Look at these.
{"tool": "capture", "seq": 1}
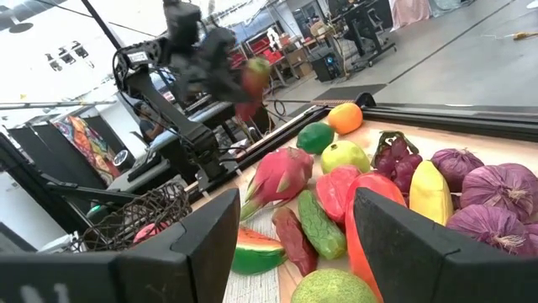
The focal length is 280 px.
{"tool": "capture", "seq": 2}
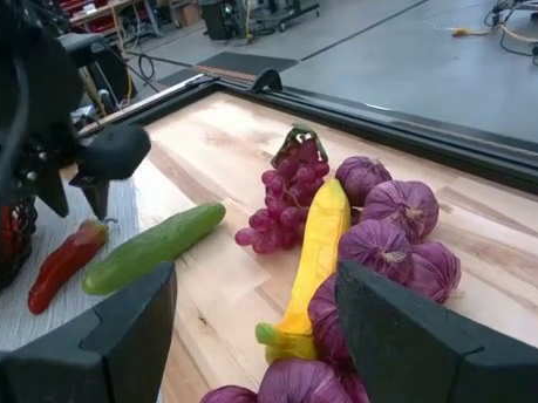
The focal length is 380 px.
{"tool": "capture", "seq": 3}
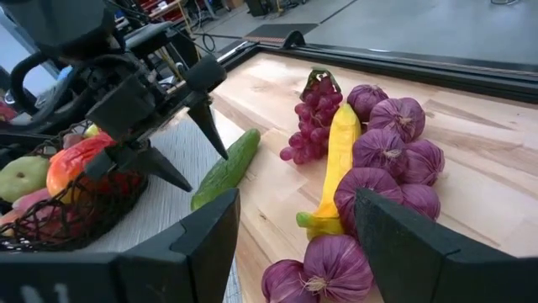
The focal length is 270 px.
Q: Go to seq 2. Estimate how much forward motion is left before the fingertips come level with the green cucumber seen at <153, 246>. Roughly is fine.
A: ~25 cm
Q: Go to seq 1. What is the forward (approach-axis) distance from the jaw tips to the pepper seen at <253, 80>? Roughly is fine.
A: ~40 cm
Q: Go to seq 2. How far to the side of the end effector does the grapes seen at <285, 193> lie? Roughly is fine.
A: Right 5 cm
